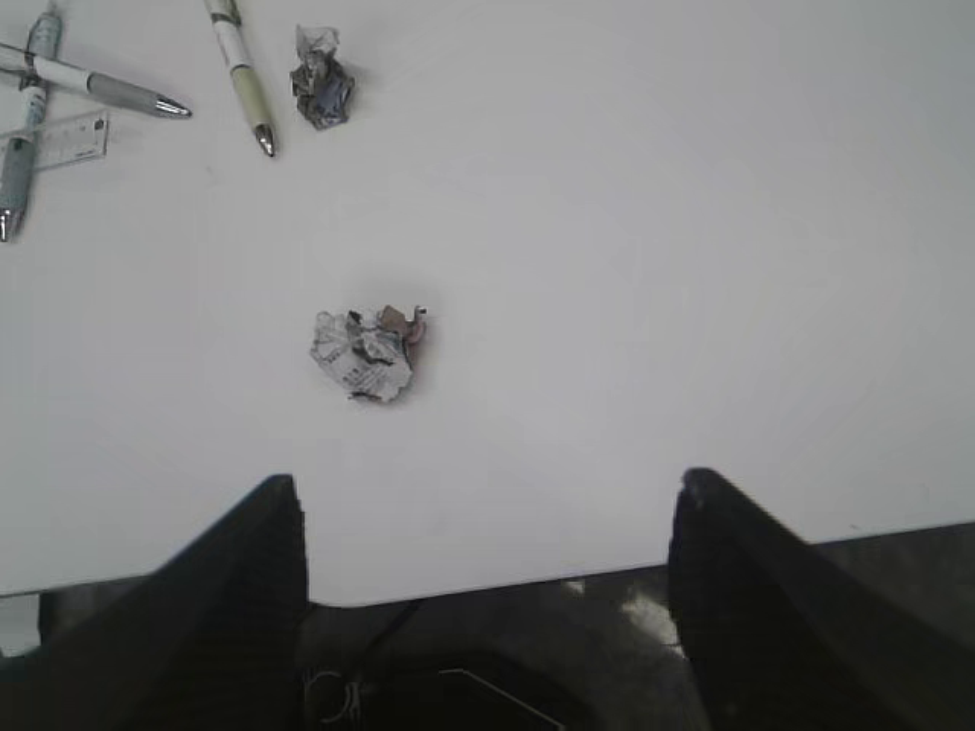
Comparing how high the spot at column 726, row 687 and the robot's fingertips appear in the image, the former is lower.
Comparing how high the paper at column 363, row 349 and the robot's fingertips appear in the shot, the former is higher.
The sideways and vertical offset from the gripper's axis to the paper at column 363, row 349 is 1.9 inches left and 2.4 inches down.
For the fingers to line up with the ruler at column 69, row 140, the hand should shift 8.2 inches left.
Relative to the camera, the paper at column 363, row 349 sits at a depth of 12.3 inches.
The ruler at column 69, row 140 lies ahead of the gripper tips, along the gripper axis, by 11.8 inches.
